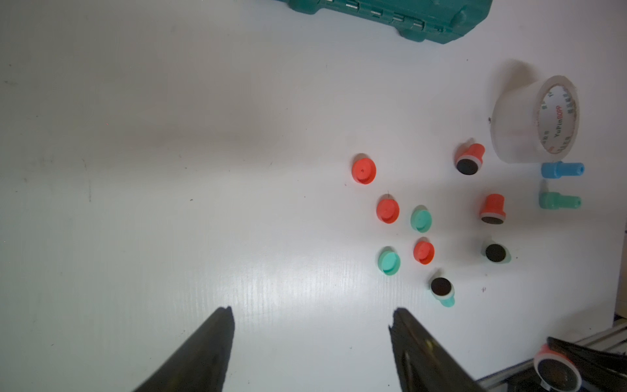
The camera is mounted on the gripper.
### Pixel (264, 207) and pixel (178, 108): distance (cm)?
10.6 cm.

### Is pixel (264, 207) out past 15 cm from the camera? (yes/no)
Yes.

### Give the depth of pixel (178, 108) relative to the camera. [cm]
18.2 cm.

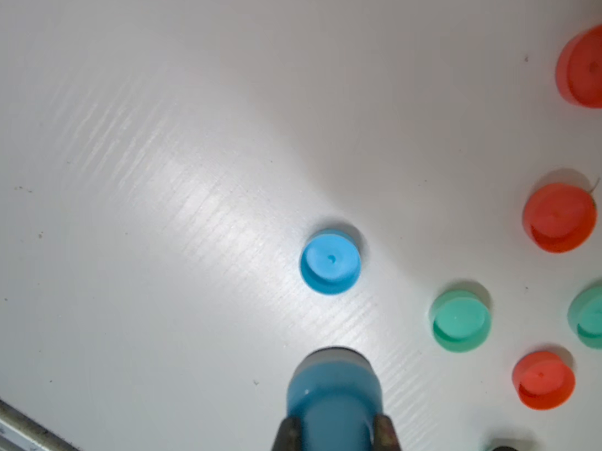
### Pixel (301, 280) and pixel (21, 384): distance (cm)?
15.3 cm.

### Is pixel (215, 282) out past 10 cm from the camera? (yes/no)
Yes.

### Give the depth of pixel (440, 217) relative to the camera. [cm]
15.2 cm.

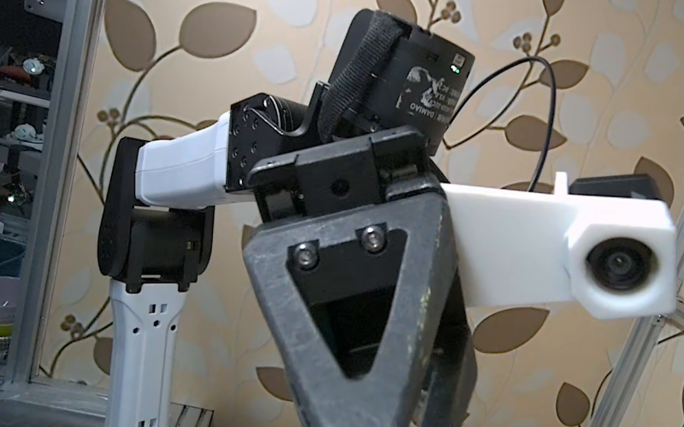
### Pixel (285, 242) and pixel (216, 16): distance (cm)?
64.4 cm.

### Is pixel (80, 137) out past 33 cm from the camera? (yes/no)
Yes.

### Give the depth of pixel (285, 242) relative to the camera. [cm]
16.0 cm.

